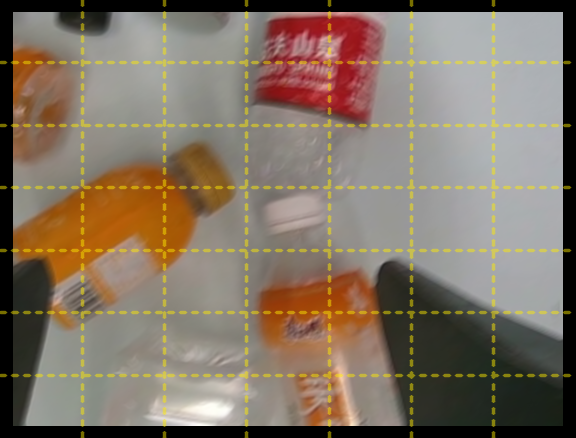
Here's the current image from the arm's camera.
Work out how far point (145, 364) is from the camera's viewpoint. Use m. 0.276
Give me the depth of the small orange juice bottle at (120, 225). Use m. 0.285
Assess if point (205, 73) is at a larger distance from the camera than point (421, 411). Yes
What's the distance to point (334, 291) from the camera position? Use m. 0.290
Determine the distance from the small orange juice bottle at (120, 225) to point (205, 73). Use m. 0.119
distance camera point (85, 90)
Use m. 0.351
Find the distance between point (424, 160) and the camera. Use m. 0.351
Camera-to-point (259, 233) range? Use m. 0.349
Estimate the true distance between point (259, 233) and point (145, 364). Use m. 0.108
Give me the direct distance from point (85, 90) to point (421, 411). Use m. 0.299
